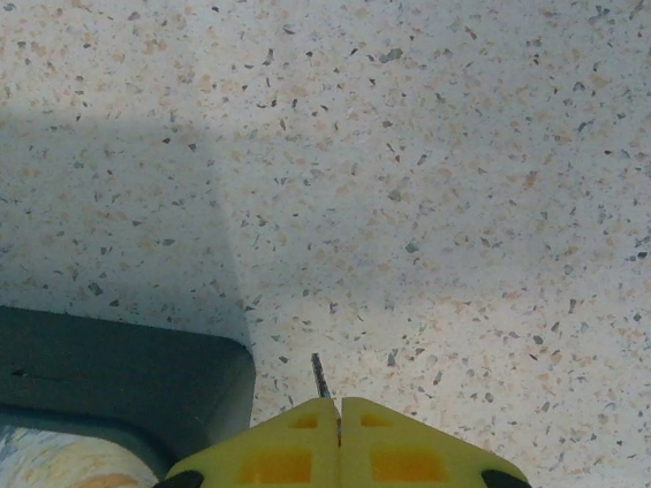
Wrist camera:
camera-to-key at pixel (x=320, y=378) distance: 14.3 cm
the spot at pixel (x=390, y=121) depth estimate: 14.3 cm
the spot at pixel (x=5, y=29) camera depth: 14.4 cm
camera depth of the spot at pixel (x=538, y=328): 14.3 cm
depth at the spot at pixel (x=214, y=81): 14.4 cm
